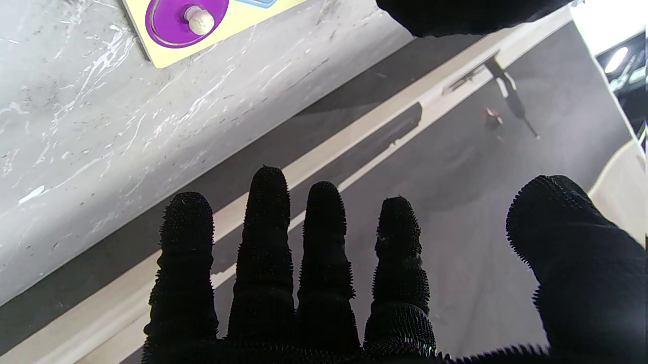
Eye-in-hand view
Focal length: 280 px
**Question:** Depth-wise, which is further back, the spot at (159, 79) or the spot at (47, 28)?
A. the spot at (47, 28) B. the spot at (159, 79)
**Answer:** B

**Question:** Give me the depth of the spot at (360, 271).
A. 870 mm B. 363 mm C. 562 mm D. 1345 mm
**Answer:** C

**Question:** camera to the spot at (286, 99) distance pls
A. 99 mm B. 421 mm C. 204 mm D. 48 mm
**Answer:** B

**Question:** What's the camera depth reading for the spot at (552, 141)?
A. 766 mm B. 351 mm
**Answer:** A

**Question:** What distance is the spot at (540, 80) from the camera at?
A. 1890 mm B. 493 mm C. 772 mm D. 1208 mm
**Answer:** C

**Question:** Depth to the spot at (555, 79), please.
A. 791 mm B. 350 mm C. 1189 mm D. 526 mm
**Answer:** A

